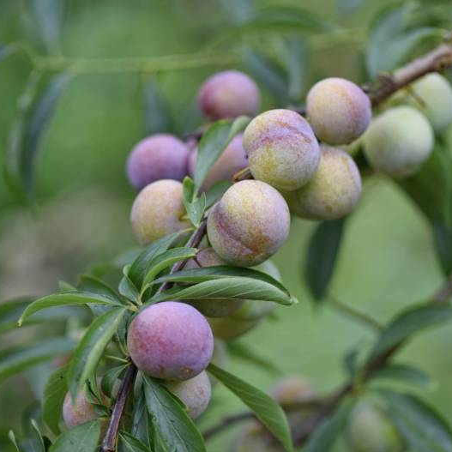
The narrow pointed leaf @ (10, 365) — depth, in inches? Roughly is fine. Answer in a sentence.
From where the picture was taken, the narrow pointed leaf @ (10, 365) is about 25 inches away.

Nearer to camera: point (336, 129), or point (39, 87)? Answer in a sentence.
Comparing how far point (336, 129) and point (39, 87) are from the camera, the nearer is point (336, 129).

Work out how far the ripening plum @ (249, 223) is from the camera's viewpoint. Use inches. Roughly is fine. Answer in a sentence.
The range from the camera to the ripening plum @ (249, 223) is 21 inches.

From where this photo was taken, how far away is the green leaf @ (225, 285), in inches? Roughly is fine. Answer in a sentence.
The distance from the camera to the green leaf @ (225, 285) is 20 inches.

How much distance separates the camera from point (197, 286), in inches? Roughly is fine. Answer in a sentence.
In this image, the depth of point (197, 286) is roughly 20 inches.

